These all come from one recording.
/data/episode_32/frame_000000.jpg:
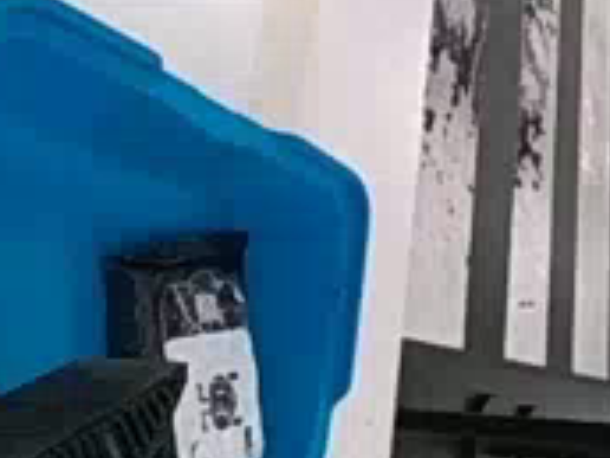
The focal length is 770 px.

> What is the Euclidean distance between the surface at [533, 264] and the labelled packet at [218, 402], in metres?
2.62 m
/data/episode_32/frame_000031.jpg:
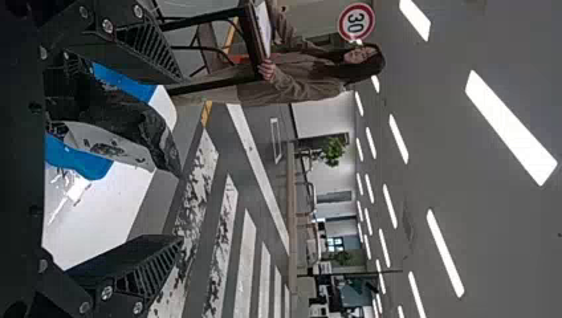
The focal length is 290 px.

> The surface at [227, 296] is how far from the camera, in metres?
2.90 m
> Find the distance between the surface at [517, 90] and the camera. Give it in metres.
2.30 m
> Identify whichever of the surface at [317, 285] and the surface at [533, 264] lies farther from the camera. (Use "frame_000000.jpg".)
the surface at [533, 264]
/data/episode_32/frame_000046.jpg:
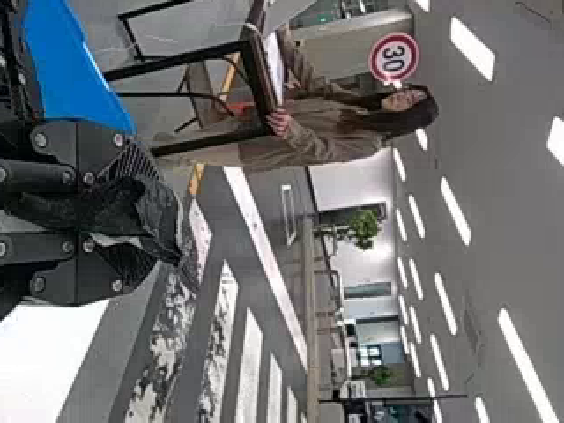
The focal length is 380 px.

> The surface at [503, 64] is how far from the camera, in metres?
3.63 m
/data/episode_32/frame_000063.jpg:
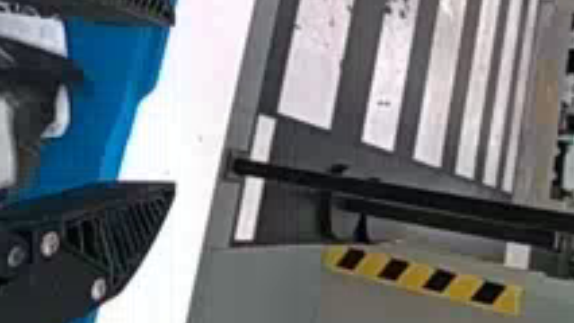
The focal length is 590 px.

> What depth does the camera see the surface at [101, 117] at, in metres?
0.35 m
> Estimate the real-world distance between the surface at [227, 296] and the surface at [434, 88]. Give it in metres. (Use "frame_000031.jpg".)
3.61 m
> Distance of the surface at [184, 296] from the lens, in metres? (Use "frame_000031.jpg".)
2.14 m
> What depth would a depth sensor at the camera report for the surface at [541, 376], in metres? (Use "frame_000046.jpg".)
3.62 m
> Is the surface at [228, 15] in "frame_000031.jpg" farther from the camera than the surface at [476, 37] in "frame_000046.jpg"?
no
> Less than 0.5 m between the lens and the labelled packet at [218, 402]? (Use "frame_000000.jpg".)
yes
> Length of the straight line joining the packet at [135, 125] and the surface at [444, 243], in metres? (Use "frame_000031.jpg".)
4.64 m
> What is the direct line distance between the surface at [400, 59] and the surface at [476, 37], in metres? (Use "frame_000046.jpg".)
1.30 m
